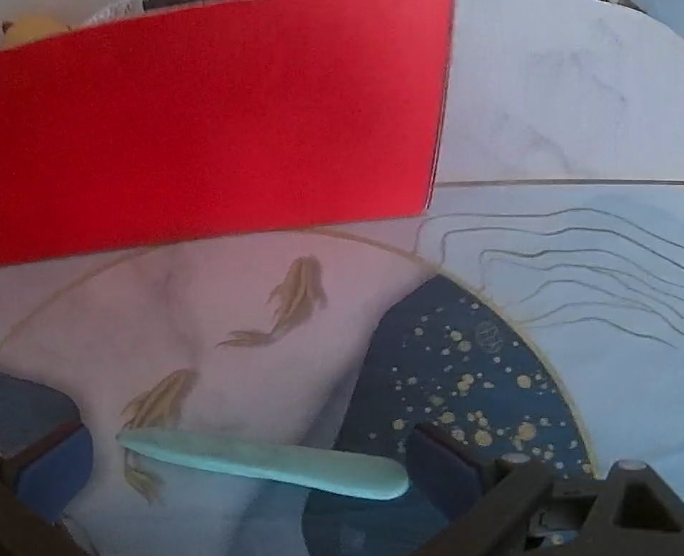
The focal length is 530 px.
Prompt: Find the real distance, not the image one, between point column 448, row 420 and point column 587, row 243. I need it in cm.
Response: 11.5

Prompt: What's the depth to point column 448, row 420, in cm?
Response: 17.6

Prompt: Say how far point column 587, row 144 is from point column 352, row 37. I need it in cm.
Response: 18.2

